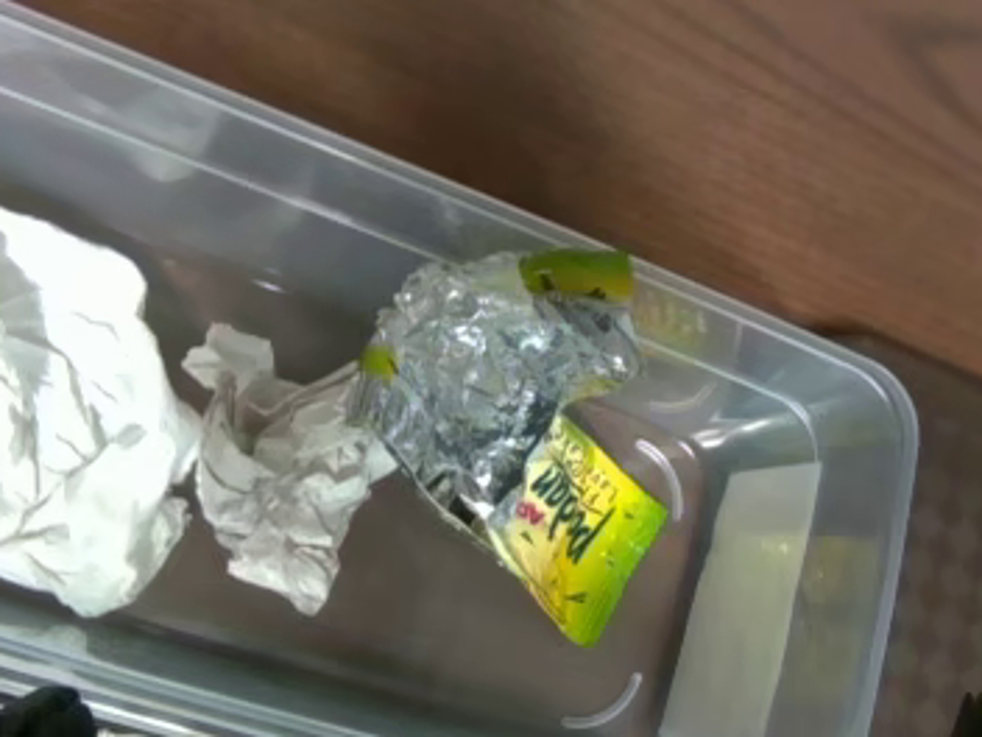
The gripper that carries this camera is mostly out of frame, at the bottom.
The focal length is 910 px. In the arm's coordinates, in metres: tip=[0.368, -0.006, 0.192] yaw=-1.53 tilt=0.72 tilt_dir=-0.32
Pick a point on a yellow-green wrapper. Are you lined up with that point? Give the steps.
Yellow-green wrapper: pixel (578, 509)
Where the gripper would land, going straight down: (325, 645)
Offset right in the image ≈ 0.077 m
Offset up in the image ≈ 0.044 m
Image right, in the arm's axes = (cos(yaw), sin(yaw)) = (cos(-1.53), sin(-1.53)) = (0.041, -0.999)
Image up, in the arm's axes = (-sin(yaw), cos(yaw)) = (0.999, 0.041)
Move = offset right · image right + offset up · image up = 0.077 · (0.041, -0.999) + 0.044 · (0.999, 0.041) = (0.047, -0.075) m
Target = tip + move = (0.368, -0.006) + (0.047, -0.075) = (0.415, -0.081) m
Length of the move = √(0.047² + (-0.075)²) = 0.089 m
Lined up (within 0.02 m)? 0.089 ≥ 0.02, so no
